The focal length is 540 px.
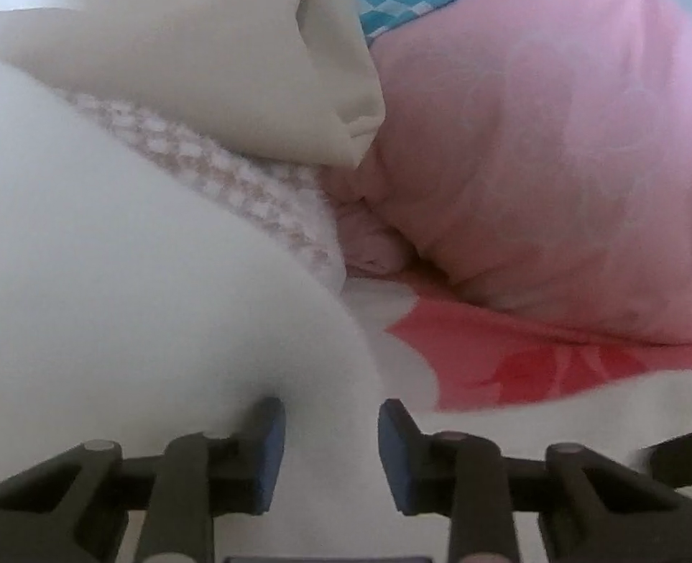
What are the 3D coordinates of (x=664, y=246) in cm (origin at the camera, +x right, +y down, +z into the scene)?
(19.8, -2.2, 29.0)

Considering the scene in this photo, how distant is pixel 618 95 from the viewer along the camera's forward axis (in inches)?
10.66

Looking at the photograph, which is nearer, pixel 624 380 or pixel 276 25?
pixel 276 25

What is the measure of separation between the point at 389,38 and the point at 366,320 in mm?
170

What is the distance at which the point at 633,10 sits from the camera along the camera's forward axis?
0.939 feet

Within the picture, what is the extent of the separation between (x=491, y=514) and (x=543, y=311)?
0.28 m

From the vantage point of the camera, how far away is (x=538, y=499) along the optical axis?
93mm

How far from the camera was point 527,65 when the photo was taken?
0.27m

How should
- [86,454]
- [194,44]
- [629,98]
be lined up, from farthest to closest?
[629,98] > [194,44] > [86,454]

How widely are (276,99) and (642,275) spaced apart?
241mm

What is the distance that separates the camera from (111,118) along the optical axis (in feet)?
0.65

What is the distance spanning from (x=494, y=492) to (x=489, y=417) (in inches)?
6.87

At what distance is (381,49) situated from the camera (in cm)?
28.2

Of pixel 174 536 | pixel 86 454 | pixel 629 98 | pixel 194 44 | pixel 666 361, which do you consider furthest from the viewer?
pixel 666 361

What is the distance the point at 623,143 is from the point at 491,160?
81mm

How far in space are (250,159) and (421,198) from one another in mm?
135

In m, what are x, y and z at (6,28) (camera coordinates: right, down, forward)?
(-0.169, -0.128, 0.206)

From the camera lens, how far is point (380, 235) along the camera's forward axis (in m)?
0.38

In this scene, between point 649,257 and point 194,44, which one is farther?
point 649,257

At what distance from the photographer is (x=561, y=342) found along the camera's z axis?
1.091 ft

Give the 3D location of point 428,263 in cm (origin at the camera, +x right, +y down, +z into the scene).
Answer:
(6.1, -1.3, 39.1)

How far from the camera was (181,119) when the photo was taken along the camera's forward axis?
0.717 feet

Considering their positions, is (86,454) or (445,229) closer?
(86,454)
